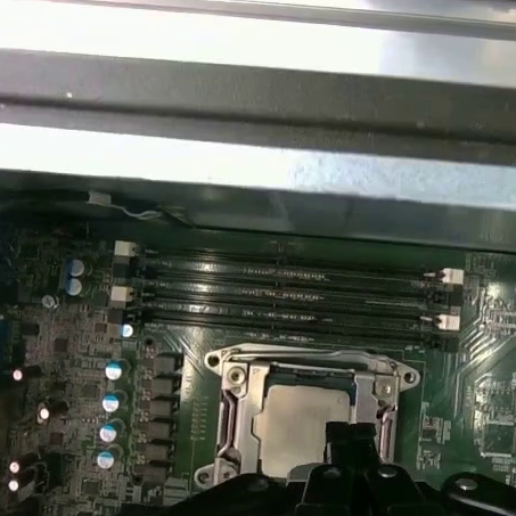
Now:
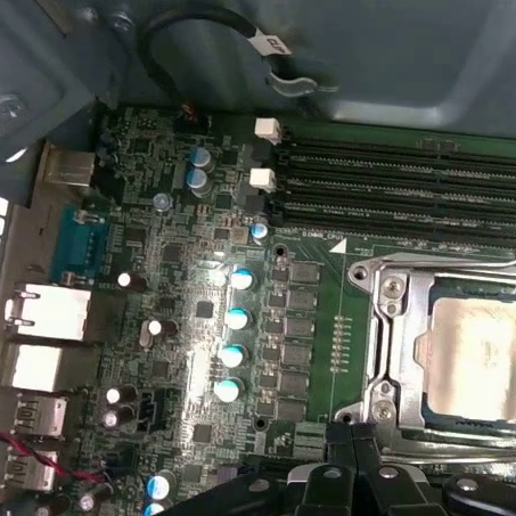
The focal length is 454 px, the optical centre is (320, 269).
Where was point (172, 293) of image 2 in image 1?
[63, 377]
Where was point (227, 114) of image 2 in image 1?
[103, 220]
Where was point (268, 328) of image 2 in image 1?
[140, 405]
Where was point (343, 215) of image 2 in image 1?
[199, 313]
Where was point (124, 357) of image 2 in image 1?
[27, 429]
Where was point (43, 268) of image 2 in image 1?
out of view
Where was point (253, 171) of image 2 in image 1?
[113, 289]
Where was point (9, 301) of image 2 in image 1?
out of view
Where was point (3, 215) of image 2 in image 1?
out of view
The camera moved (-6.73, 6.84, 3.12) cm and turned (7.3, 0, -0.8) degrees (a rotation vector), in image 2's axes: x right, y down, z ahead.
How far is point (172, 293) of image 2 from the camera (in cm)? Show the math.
Match in image 1: (63, 377)
Lens distortion: small
Corrected for the turn = (63, 377) rotated by (-7.3, 0, 0.8) degrees = (51, 437)
Disparity in y = 437 - 293 = 144 px
Pixels from centre = 437 - 269 = 168 px
Depth = (focal length × move down - pixels from centre × move ahead) / disparity = (454 × 6.84 - 168 × 3.12) / 144 = (3105.36 - 524.16) / 144 = 2581.2 / 144 = 17.9 cm
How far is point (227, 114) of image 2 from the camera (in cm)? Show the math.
Match in image 1: (103, 220)
Lens distortion: small
Corrected for the turn = (103, 220) rotated by (-7.3, 0, 0.8) degrees = (105, 275)
Disparity in y = 275 - 114 = 161 px
Pixels from centre = 275 - 269 = 6 px
Depth = (focal length × move down - pixels from centre × move ahead) / disparity = (454 × 6.84 - 6 × 3.12) / 161 = (3105.36 - 18.72) / 161 = 3086.64 / 161 = 19.2 cm
